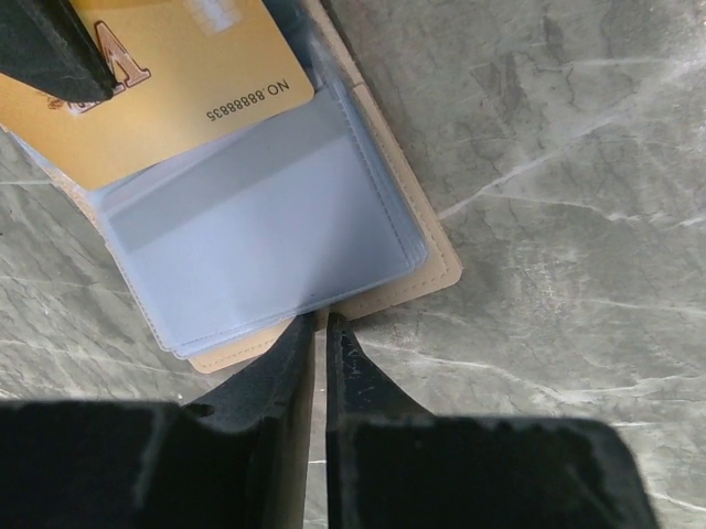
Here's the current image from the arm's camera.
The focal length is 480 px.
<question>If I drew a straight line from the orange credit card located at x=152, y=89 to the spot at x=375, y=38, how long would it be? A rough figure will do.</question>
<answer>55 mm.</answer>
<question>What's the distance between the tan card holder located at x=395, y=276 and the spot at x=695, y=114? A rough figure will do.</question>
<answer>77 mm.</answer>
<question>Estimate the camera's range to the tan card holder located at x=395, y=276. A rough figure will do.</question>
<answer>133 mm.</answer>
<question>Any idea how far the spot at x=671, y=44 is from the spot at x=463, y=216? A rough figure will do.</question>
<answer>56 mm.</answer>
